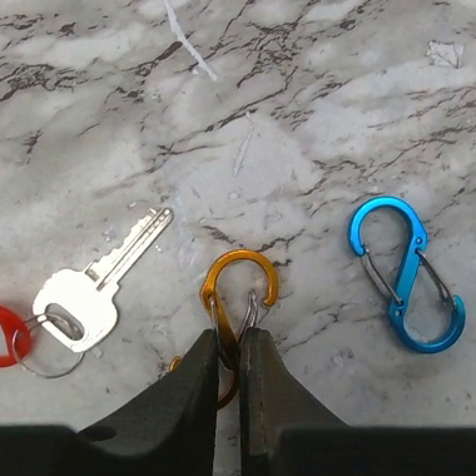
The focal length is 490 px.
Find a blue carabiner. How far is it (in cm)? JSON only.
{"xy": [398, 293], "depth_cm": 14.9}
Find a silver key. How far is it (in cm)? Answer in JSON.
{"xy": [84, 293], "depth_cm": 15.2}
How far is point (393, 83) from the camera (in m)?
0.152
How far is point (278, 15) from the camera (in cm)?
15.1
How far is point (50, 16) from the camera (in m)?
0.149
